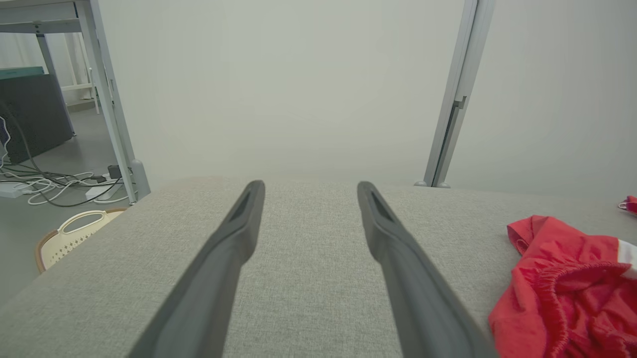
How far into the scene is point x=513, y=325, counting from the camera?
Roughly 179 mm from the viewpoint.
Is point x=241, y=219 nearer to the point the photo was taken from than point x=294, y=152? Yes or no?
Yes.
Compute the depth of point x=559, y=226 in camera coordinates.
Depth: 253 mm.
How far does the camera sit from point x=235, y=26?
Approximately 648 mm.
What's the depth to point x=173, y=76?
It's about 728 mm away.
More than 500 mm between the camera and point x=127, y=257? Yes or no?
No.
Find the distance between point x=235, y=26 and point x=241, y=219.
Around 727 mm, point to point.
